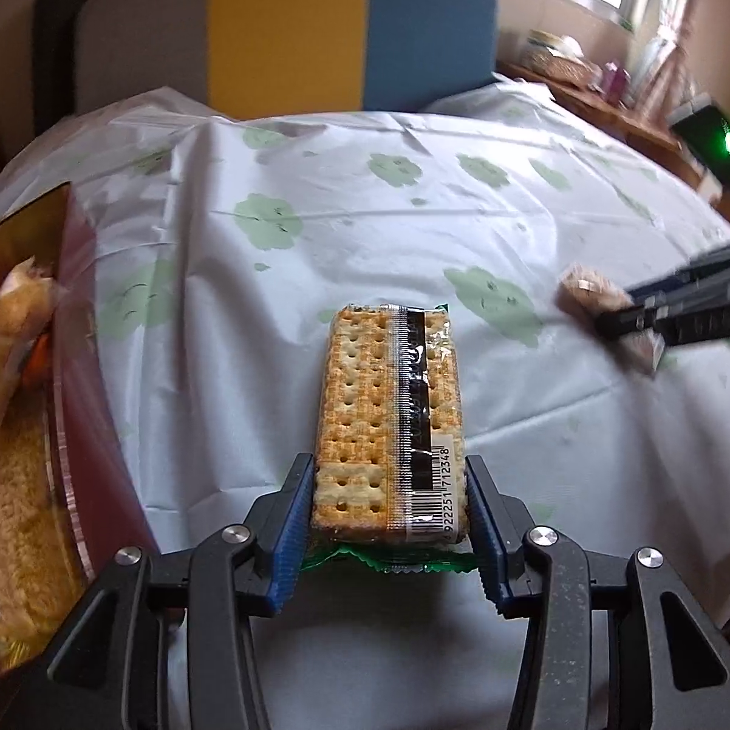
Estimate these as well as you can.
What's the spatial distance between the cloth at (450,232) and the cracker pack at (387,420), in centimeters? ~16.9 cm
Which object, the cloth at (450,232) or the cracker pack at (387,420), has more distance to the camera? The cloth is the farther one.
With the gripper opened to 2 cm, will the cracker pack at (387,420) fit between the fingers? No.
